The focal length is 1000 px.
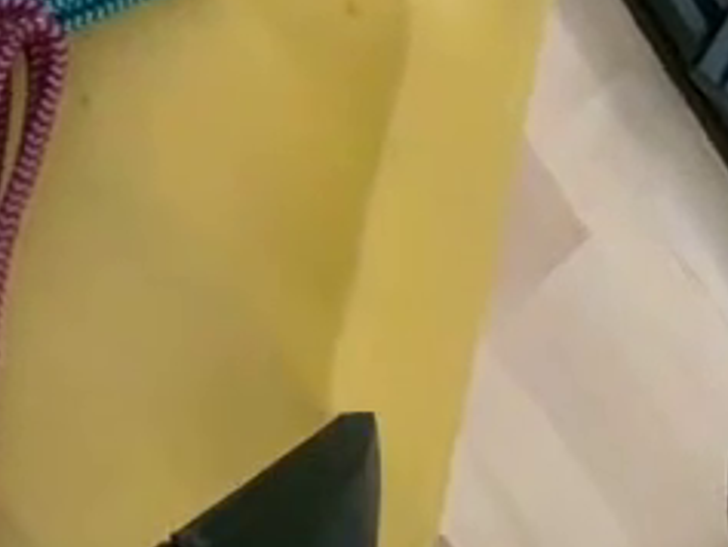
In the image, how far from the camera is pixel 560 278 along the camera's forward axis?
0.934 ft

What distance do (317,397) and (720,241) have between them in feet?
0.444

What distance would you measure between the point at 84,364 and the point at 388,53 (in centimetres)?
11.1

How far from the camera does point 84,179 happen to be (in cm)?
24.7

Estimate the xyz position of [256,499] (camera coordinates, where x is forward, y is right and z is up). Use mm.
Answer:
(83, -9, -18)

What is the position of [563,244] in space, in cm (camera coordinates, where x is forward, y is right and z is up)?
(28.6, 5.8, 0.8)

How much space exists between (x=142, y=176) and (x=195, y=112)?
2.1cm

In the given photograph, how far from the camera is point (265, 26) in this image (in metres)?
0.262

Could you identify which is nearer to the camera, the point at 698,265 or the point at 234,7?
the point at 234,7

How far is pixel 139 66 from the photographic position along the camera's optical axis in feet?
0.827

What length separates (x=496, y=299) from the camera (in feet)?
0.912

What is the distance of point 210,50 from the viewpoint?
0.258 m

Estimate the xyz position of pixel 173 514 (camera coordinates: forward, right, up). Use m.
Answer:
(0.248, -0.045, -0.058)

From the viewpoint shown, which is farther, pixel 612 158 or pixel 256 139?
pixel 612 158

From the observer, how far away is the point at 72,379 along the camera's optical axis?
243 mm

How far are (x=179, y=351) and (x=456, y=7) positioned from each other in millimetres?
113

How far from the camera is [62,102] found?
247mm

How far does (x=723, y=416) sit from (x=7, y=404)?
7.91 inches

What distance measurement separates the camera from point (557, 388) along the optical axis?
283 millimetres

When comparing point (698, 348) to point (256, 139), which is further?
point (698, 348)

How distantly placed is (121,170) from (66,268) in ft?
0.088
